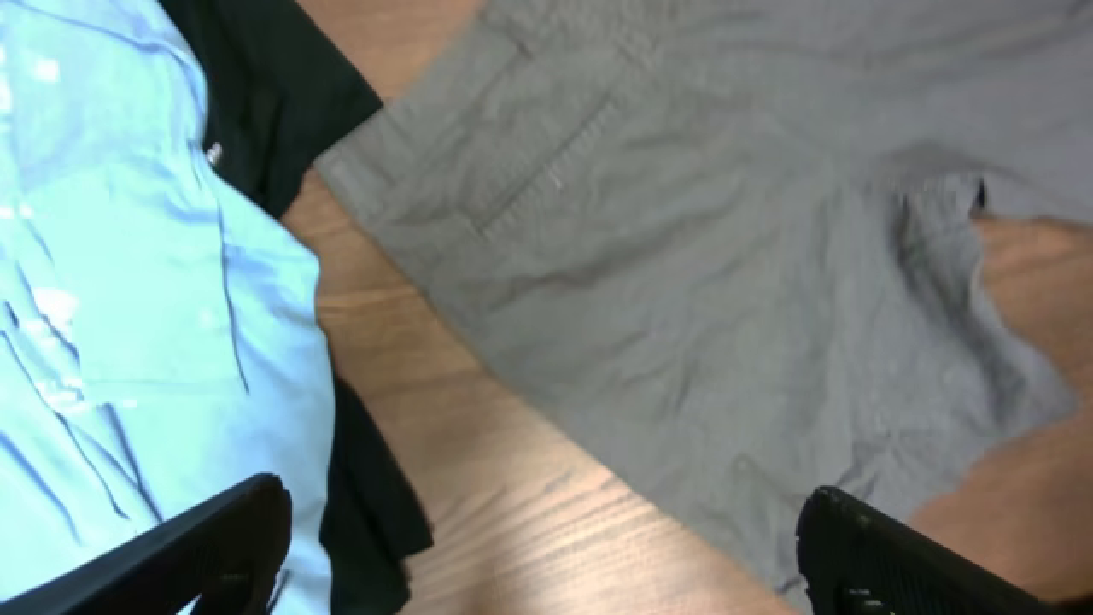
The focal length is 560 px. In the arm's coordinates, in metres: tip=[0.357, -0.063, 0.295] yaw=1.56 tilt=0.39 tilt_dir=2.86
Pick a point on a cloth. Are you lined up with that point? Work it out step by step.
Cloth: pixel (670, 181)
Going straight down, the gripper lands at: (500, 321)
Error right in the image ≈ 0.122 m
Error up in the image ≈ 0.100 m
Image right, in the arm's axes = (cos(yaw), sin(yaw)) = (cos(1.56), sin(1.56)) = (0.011, 1.000)
Image up, in the arm's axes = (-sin(yaw), cos(yaw)) = (-1.000, 0.011)
Move = error right × image right + error up × image up = 0.122 × (0.011, 1.000) + 0.100 × (-1.000, 0.011) = (-0.099, 0.123) m
New position = tip + move = (0.357, -0.063) + (-0.099, 0.123) = (0.258, 0.060) m
Distance to move = √((-0.099)² + 0.123²) = 0.158 m
Lined up (within 0.02 m)? 0.158 ≥ 0.02, so no
